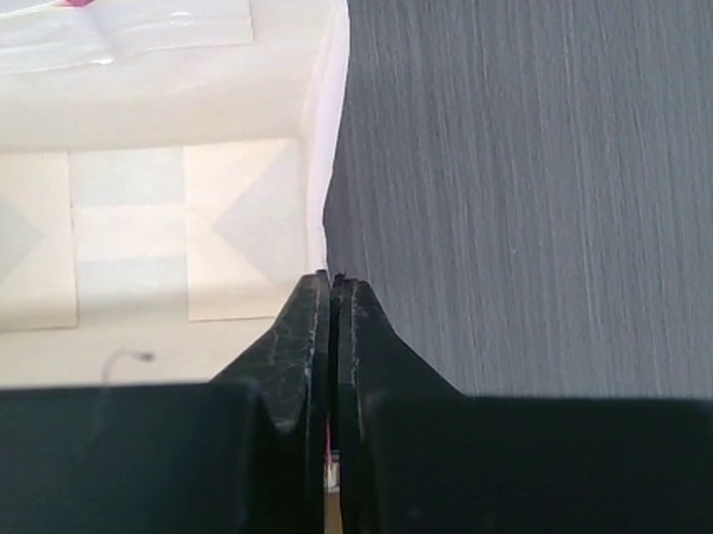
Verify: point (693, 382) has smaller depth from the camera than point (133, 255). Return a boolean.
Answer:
False
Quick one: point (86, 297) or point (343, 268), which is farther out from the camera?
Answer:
Point (343, 268)
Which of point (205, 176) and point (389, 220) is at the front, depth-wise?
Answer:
Point (205, 176)
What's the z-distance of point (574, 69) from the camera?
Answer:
Roughly 45.1 centimeters
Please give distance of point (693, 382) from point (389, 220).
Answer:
Roughly 26.8 centimeters
